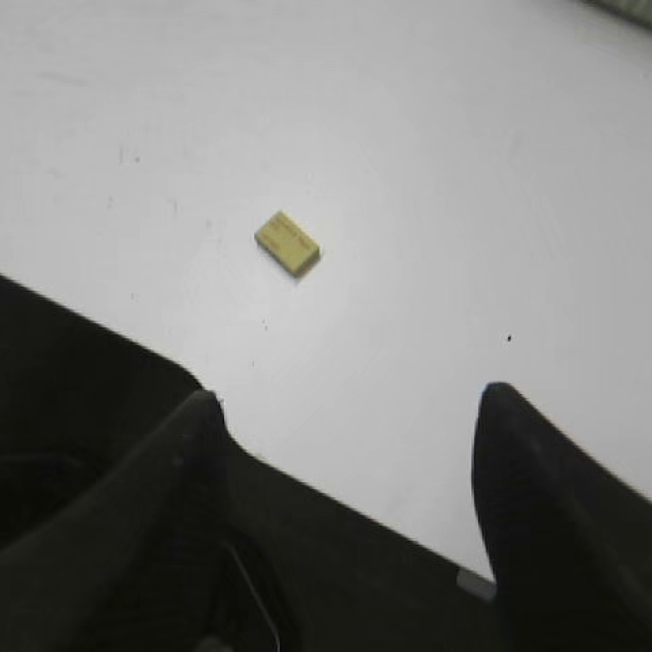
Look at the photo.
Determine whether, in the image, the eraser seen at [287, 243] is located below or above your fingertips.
Above
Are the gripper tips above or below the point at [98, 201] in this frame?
Below
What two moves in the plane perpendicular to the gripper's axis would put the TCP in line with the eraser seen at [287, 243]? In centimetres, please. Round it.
3 left, then 5 down
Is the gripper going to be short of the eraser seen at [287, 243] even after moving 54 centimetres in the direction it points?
No
